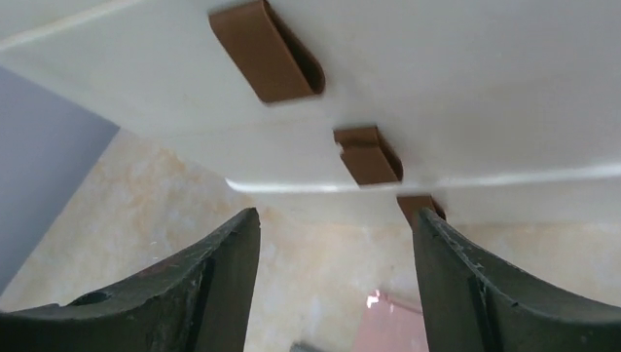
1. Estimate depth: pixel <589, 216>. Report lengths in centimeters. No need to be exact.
Pixel <589, 216> appears at a camera distance of 23 centimeters.
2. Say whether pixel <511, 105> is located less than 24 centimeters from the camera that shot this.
yes
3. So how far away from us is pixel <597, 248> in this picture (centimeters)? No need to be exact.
The depth of pixel <597, 248> is 23 centimeters.
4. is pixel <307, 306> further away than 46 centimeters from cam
no
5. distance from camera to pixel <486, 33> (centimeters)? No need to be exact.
In camera coordinates, pixel <486, 33> has a depth of 11 centimeters.
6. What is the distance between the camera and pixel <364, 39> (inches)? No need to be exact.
Pixel <364, 39> is at a depth of 5 inches.
